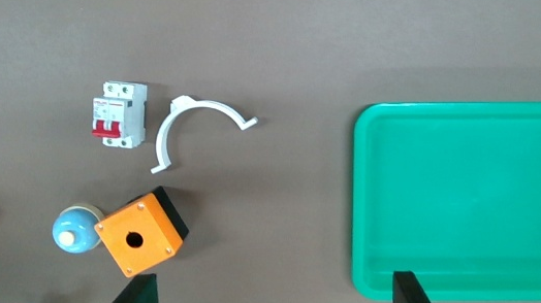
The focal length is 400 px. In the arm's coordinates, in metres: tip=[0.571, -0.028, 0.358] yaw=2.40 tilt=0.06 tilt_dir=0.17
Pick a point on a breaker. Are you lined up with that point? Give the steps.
Breaker: at (119, 111)
Going straight down, the gripper lands at: (300, 135)
Error right in the picture ≈ -0.204 m
Error up in the picture ≈ 0.040 m
Picture right, in the arm's axes = (cos(yaw), sin(yaw)) = (cos(2.40), sin(2.40)) = (-0.737, 0.675)
Picture up, in the arm's axes = (-sin(yaw), cos(yaw)) = (-0.675, -0.737)
Move = error right · picture right + error up · picture up = -0.204 · (-0.737, 0.675) + 0.040 · (-0.675, -0.737) = (0.123, -0.167) m
Goal = tip + move = (0.571, -0.028) + (0.123, -0.167) = (0.694, -0.195) m
Distance to move = √(0.123² + (-0.167)²) = 0.207 m
Lined up (within 0.02 m)? 0.207 ≥ 0.02, so no
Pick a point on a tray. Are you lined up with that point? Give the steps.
Tray: at (488, 199)
Going straight down, the gripper lands at: (300, 135)
Error right in the picture ≈ 0.247 m
Error up in the picture ≈ -0.087 m
Picture right, in the arm's axes = (cos(yaw), sin(yaw)) = (cos(2.40), sin(2.40)) = (-0.737, 0.675)
Picture up, in the arm's axes = (-sin(yaw), cos(yaw)) = (-0.675, -0.737)
Move = error right · picture right + error up · picture up = 0.247 · (-0.737, 0.675) + (-0.087) · (-0.675, -0.737) = (-0.123, 0.231) m
Goal = tip + move = (0.571, -0.028) + (-0.123, 0.231) = (0.448, 0.203) m
Distance to move = √((-0.123)² + 0.231²) = 0.262 m
Lined up (within 0.02 m)? 0.262 ≥ 0.02, so no
